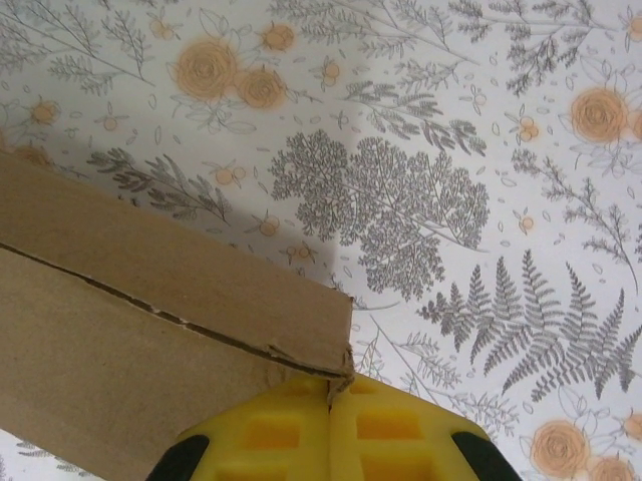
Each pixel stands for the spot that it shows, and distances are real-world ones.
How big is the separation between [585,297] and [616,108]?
0.137m

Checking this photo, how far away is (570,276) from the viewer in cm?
27.4

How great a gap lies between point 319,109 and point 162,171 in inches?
4.71

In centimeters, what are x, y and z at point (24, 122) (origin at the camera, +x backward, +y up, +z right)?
(-27.6, 8.4, -21.3)

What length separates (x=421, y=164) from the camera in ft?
0.906

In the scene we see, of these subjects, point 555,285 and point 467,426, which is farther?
point 555,285

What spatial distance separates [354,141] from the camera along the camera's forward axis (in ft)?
0.907

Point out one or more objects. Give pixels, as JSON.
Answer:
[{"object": "box", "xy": [120, 311]}]

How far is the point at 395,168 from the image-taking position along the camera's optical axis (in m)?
0.276

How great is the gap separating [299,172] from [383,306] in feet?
0.362

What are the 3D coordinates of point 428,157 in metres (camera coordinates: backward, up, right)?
(-0.276, 0.058, 0.074)

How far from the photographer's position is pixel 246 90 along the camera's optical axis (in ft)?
0.909

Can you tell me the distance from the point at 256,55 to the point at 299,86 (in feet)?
0.126

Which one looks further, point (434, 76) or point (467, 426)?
point (434, 76)

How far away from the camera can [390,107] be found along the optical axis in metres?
0.277

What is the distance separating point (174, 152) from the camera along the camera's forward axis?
0.276 metres

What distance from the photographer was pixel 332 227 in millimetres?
275
